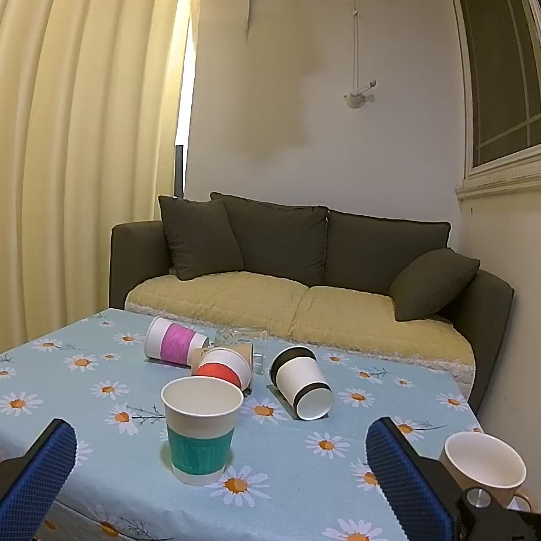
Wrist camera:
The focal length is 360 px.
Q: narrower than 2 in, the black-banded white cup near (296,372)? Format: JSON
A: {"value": false}
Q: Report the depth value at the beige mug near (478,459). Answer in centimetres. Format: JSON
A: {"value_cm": 28}
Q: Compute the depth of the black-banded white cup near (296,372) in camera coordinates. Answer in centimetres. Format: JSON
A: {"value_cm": 47}
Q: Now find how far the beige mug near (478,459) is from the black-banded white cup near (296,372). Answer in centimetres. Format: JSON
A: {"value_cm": 26}
